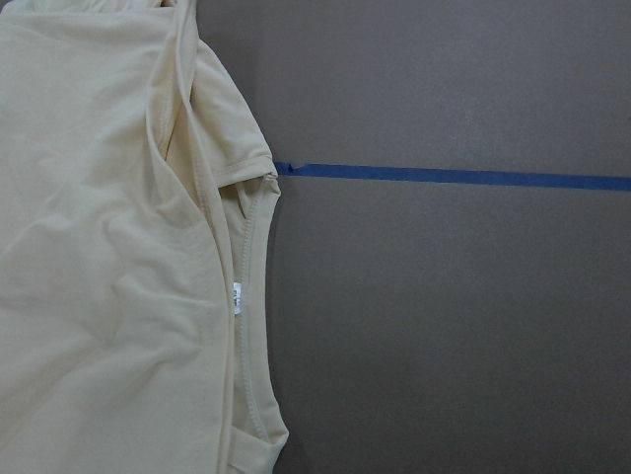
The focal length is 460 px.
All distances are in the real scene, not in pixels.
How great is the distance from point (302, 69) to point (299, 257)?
154mm

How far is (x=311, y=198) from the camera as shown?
1.026 ft

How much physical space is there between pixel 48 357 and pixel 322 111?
245 mm

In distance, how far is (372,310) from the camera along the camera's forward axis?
0.281 metres

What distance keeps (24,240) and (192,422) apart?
6.39 inches

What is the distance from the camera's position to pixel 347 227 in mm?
303

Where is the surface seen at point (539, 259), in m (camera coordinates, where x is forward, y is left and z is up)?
(0.285, -0.139, -0.015)

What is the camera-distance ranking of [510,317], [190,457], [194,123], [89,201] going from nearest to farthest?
[190,457]
[510,317]
[89,201]
[194,123]

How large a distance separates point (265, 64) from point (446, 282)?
21.7 cm

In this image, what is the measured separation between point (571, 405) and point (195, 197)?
0.263 meters

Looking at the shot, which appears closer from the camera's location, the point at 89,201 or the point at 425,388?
the point at 425,388

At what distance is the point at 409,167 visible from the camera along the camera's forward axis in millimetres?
315

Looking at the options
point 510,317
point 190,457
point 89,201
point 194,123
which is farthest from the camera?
point 194,123

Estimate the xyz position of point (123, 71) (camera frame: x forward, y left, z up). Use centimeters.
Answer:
(36.8, 15.6, 13.2)

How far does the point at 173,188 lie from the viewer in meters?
0.317

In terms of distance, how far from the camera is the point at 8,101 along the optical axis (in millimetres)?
364

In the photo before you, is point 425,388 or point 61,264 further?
point 61,264

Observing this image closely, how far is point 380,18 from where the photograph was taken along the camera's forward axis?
1.205 ft

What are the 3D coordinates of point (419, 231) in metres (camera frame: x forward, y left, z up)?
(0.297, -0.067, 0.003)

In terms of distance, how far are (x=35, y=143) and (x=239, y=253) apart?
0.618 ft

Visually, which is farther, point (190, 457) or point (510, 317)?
point (510, 317)

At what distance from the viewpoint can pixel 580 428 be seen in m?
0.248

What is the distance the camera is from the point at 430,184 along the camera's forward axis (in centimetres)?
30.9
